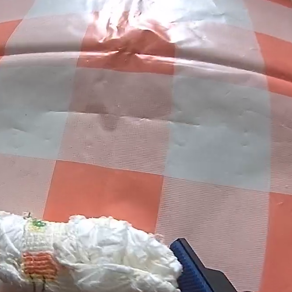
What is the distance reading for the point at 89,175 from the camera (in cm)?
13.4

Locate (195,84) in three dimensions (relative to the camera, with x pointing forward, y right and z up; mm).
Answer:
(150, 29, 34)

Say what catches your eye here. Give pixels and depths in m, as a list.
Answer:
- checked tablecloth (124, 146): 0.140 m

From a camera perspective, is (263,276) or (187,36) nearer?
(263,276)

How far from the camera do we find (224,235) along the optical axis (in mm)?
122

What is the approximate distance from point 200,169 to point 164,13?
0.369 ft

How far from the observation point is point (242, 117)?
0.14 metres

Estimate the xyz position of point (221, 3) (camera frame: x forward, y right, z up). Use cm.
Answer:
(18.8, 6.5, 11.0)

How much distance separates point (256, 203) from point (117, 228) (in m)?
0.07

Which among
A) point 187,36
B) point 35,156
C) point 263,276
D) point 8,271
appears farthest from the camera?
point 187,36

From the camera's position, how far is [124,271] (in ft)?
0.29

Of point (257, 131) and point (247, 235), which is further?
point (257, 131)

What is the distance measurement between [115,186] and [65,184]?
0.03 m

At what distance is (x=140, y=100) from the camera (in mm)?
149

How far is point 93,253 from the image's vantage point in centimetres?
9.2

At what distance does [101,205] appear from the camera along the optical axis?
128mm

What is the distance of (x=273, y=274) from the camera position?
0.11m

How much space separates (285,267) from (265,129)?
0.07m
